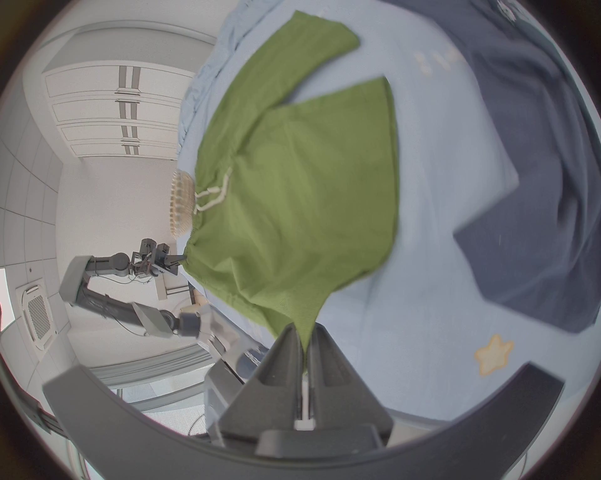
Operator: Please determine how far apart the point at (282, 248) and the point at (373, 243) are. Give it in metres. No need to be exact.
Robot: 0.10 metres
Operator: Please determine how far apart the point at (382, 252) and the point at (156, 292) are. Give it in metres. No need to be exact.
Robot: 3.83 metres
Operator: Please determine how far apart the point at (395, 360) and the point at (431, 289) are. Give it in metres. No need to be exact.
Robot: 0.08 metres
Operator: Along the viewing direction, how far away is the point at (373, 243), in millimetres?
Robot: About 122 millimetres.
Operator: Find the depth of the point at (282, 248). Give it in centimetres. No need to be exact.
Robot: Roughly 19 centimetres from the viewpoint.
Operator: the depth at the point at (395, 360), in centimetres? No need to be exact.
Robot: Estimated at 12 centimetres.
